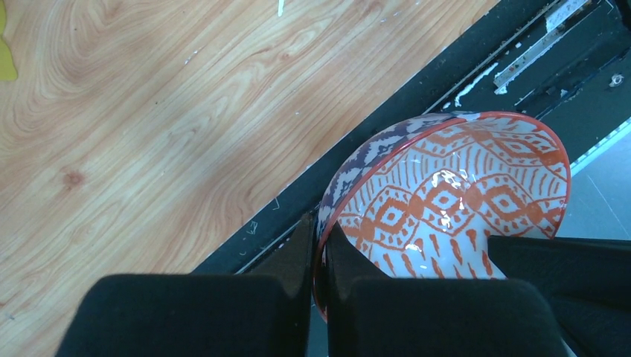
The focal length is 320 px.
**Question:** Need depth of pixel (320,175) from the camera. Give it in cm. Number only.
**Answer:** 26.4

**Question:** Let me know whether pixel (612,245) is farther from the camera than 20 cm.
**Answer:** no

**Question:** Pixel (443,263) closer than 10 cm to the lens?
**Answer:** no

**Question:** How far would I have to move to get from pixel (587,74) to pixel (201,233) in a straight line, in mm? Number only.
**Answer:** 340

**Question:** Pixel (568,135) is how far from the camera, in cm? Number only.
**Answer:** 26.8

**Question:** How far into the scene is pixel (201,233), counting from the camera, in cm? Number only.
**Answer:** 26.4

